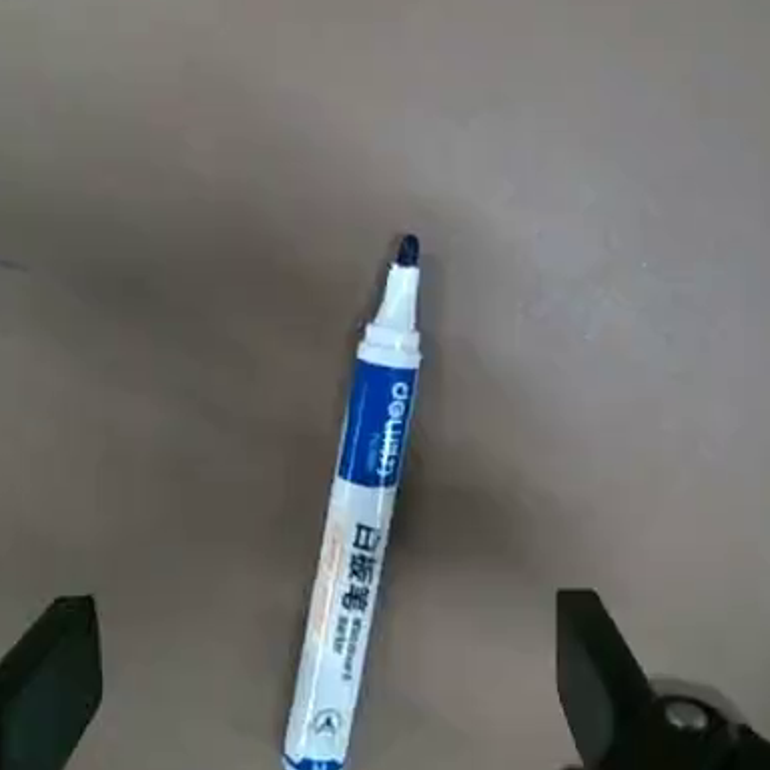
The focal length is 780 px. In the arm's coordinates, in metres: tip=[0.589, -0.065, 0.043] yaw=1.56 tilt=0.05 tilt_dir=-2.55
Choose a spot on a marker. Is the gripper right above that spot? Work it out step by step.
Marker: pixel (357, 572)
Spot straight below the gripper: (344, 551)
Gap right in the picture ~ 0.003 m
Gap up in the picture ~ -0.005 m
Picture right, in the arm's axes = (cos(yaw), sin(yaw)) = (cos(1.56), sin(1.56)) = (0.011, 1.000)
Picture up, in the arm's axes = (-sin(yaw), cos(yaw)) = (-1.000, 0.011)
Move = gap right * picture right + gap up * picture up = 0.003 * (0.011, 1.000) + (-0.005) * (-1.000, 0.011) = (0.005, 0.003) m
Goal = tip + move = (0.589, -0.065) + (0.005, 0.003) = (0.594, -0.062) m
Distance to move = sqrt(0.005**2 + 0.003**2) = 0.006 m
Lined up (within 0.02 m)? 0.006 < 0.02, so yes
